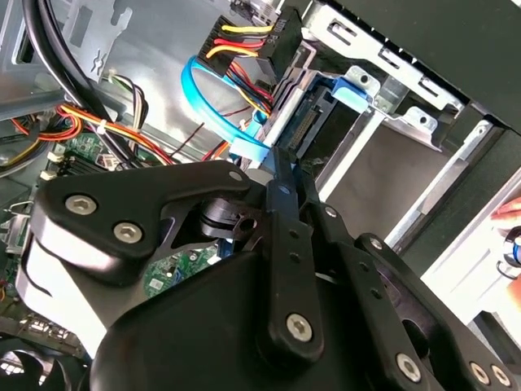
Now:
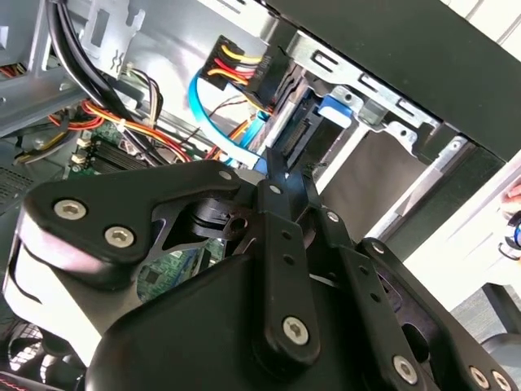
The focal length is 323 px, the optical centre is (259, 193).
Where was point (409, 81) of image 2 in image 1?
[435, 53]
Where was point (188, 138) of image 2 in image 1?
[173, 154]
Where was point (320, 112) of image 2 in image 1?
[334, 94]
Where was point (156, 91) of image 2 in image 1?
[141, 98]
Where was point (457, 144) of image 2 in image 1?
[483, 129]
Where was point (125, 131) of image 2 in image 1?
[105, 136]
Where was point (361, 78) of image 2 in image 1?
[382, 53]
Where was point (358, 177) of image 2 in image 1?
[358, 189]
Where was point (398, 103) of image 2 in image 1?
[421, 82]
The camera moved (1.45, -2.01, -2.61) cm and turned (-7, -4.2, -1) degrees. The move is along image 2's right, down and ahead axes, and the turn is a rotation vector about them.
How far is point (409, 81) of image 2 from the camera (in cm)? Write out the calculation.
In image 1: (435, 53)
Lens distortion: small
Without the rotation = (435, 53) rotated by (7, 4.2, 1) degrees = (483, -1)
Shift in y = -1 - 81 = -82 px
Pixels from centre = -1 - 193 = -194 px
Depth = (focal length × move down - pixels from centre × move ahead) / shift = (323 × (-2.01) - (-194) × (-2.61)) / (-82) = (-649.23 - 506.34) / (-82) = -1155.57 / (-82) = 14.1 cm
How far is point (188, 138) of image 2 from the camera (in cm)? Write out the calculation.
In image 1: (173, 154)
Lens distortion: small
Without the rotation = (173, 154) rotated by (7, 4.2, 1) degrees = (197, 113)
Shift in y = 113 - 138 = -25 px
Pixels from centre = 113 - 193 = -80 px
Depth = (focal length × move down - pixels from centre × move ahead) / shift = (323 × (-2.01) - (-80) × (-2.61)) / (-25) = (-649.23 - 208.8) / (-25) = -858.03 / (-25) = 34.3 cm
